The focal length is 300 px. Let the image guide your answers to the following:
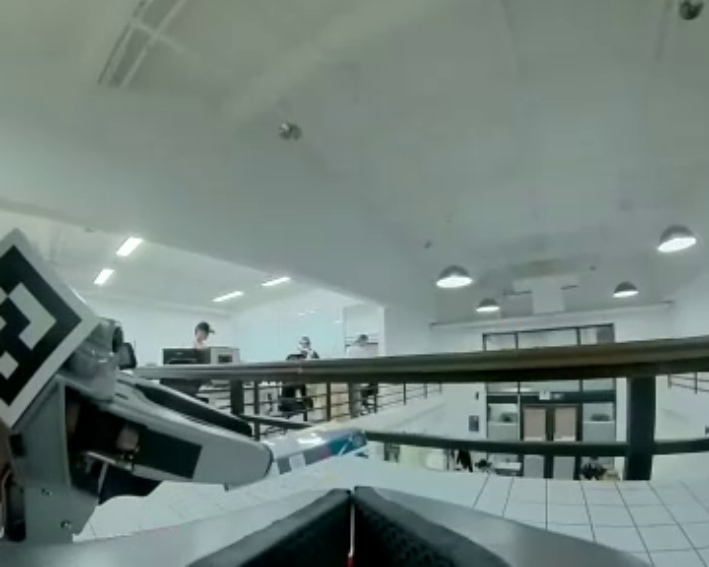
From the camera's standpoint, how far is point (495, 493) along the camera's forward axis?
420mm

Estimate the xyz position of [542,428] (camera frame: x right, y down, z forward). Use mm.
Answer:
(4964, 3583, 6380)

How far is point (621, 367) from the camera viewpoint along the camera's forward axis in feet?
1.644

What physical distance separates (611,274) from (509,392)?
155.10 inches

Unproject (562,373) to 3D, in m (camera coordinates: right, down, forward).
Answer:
(0.474, 0.186, 0.574)

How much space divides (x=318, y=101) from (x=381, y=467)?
331.8cm

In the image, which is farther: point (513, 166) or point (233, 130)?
point (513, 166)

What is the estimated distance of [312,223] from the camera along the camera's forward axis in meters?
4.064

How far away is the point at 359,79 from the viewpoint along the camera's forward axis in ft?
8.960

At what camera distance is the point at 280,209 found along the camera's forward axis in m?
3.645

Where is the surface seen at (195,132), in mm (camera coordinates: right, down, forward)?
(-1577, -1581, 2760)

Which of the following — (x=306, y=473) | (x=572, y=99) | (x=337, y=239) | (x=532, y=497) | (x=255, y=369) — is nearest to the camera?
(x=532, y=497)

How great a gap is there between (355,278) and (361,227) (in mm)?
833

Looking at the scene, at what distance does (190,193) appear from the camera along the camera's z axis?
2737 millimetres

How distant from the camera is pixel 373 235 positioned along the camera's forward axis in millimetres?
5128

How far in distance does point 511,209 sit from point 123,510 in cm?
534.9

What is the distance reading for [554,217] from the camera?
14.950 feet

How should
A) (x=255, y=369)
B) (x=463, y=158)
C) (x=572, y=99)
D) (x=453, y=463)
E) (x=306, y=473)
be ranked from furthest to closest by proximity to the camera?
(x=453, y=463) > (x=463, y=158) > (x=572, y=99) > (x=255, y=369) > (x=306, y=473)

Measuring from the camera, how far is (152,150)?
2.417 m

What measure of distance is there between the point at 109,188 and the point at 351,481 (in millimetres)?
2888

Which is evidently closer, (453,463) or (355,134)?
(355,134)

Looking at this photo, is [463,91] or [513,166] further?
[513,166]

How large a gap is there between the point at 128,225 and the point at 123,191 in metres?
0.300
